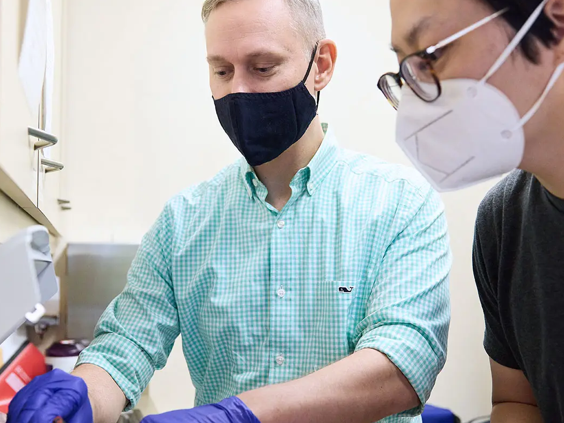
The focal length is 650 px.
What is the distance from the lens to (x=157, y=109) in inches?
112

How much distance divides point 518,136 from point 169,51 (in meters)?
2.25

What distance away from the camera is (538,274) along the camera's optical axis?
95 centimetres

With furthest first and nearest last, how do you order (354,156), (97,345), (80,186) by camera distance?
(80,186)
(354,156)
(97,345)

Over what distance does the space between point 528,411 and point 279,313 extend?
0.48 meters

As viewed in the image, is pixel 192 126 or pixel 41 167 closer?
pixel 41 167

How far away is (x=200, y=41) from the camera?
2.86 m

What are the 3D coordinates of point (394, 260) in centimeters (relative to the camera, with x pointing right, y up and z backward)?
(21, -9, -124)

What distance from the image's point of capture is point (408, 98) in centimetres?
92

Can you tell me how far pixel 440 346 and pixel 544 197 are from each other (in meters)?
0.36

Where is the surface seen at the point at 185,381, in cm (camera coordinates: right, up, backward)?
(-41, -72, -275)

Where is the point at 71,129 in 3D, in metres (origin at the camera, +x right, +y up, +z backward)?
(-0.89, 0.35, -2.76)

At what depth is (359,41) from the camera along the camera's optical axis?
304 centimetres

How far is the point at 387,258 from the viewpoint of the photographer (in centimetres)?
126

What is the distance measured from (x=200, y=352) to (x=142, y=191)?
5.10ft

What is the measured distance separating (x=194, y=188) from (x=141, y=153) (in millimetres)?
1390

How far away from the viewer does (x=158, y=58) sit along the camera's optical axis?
2842 mm

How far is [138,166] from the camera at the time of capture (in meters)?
2.81

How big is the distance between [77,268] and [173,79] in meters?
0.90

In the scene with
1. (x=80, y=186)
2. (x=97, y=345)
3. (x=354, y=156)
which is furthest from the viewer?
(x=80, y=186)

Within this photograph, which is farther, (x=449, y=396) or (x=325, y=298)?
(x=449, y=396)

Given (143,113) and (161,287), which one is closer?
(161,287)

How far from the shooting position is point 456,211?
315 cm
